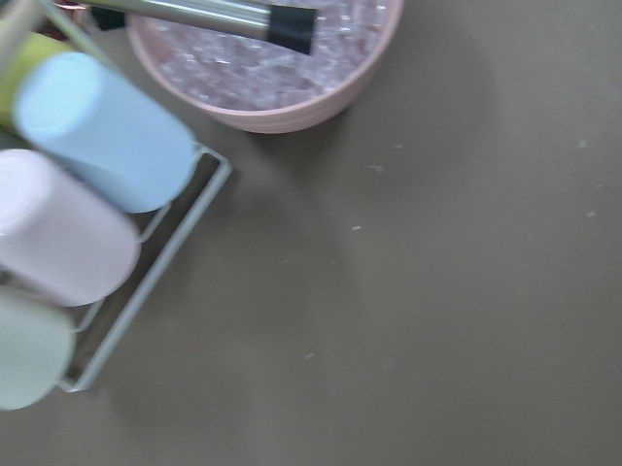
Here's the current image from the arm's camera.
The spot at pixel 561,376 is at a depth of 32.4 cm.
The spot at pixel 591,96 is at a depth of 37.3 cm.
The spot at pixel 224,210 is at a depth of 39.0 cm.
